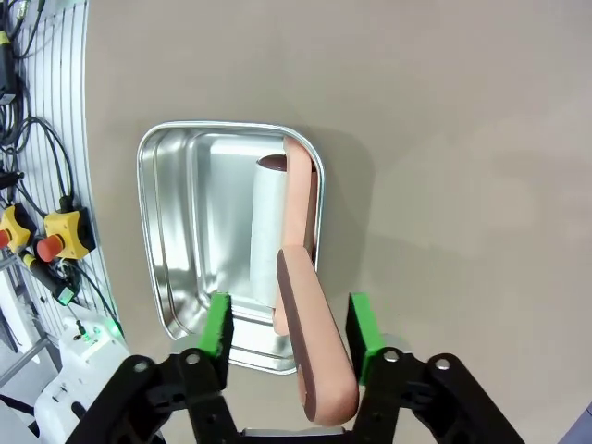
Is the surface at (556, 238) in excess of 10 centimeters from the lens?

yes

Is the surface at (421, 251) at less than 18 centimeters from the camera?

no

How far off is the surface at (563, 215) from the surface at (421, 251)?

12.1 centimeters

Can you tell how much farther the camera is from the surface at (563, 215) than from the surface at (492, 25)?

3.0 centimeters

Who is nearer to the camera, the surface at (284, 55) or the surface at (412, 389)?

the surface at (412, 389)

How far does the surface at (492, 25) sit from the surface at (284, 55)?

14.8 centimeters

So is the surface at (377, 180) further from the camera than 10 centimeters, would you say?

yes

